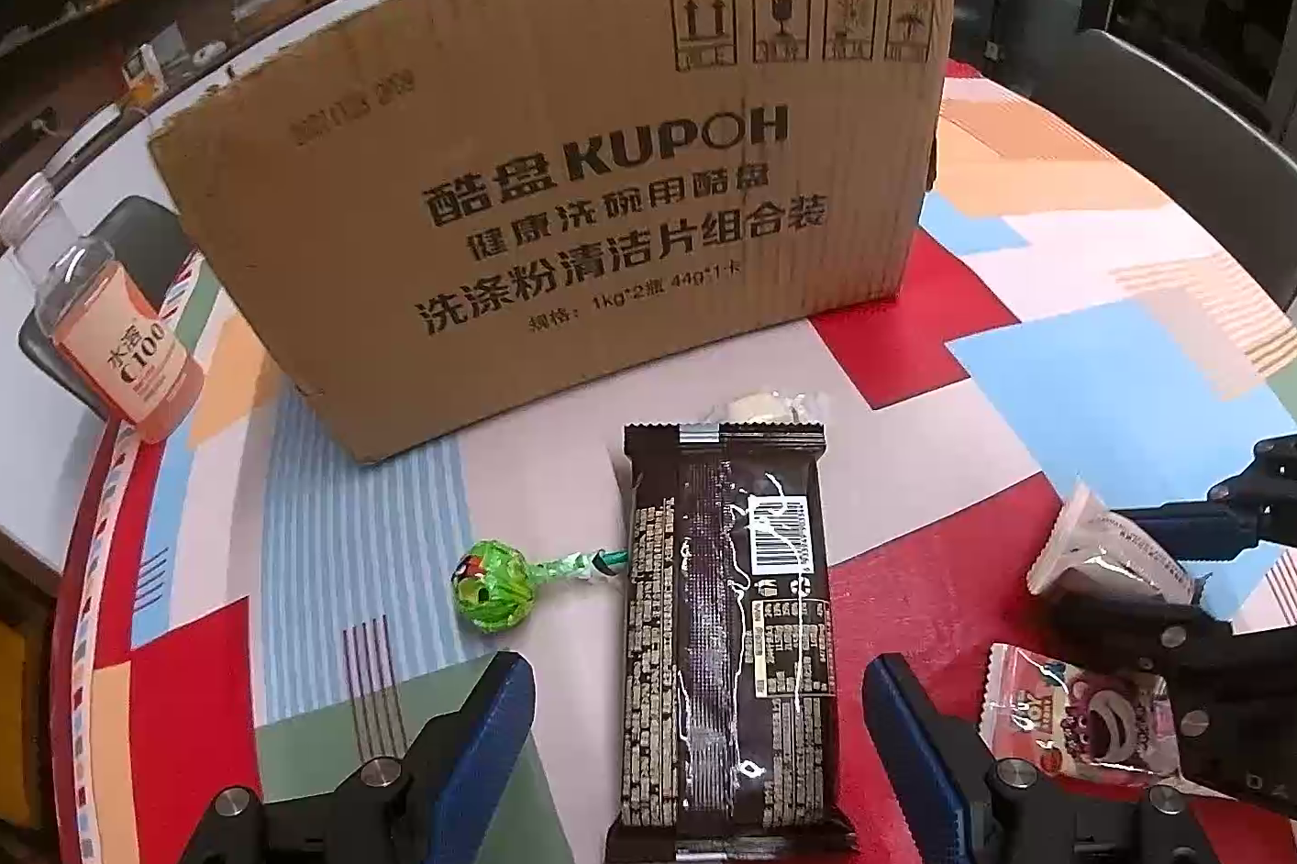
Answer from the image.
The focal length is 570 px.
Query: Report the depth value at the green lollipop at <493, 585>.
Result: 0.14 meters
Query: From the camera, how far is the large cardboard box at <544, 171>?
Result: 0.12 meters
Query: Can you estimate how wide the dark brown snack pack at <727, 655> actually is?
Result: 0.05 meters
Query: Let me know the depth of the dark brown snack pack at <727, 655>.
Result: 0.14 meters
